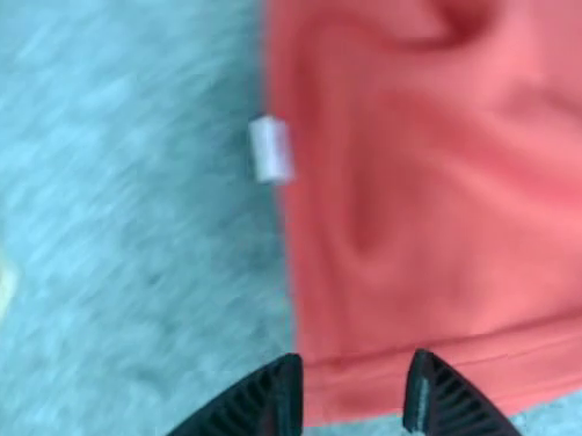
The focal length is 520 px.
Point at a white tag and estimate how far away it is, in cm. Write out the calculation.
Pixel: (267, 149)
Edge pixels: (265, 115), (276, 183)
Size in pixels = √((276 − 265)² + (183 − 115)²) = 69 px
True size ≈ 2.0 cm
Depth = focal length × true size ÷ size in pixels = 520 × 2.0 ÷ 69 = 15.1 cm
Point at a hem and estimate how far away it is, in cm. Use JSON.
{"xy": [359, 376], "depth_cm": 14.7}
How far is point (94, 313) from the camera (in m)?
0.153
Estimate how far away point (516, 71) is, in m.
0.146
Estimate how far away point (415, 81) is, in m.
0.145
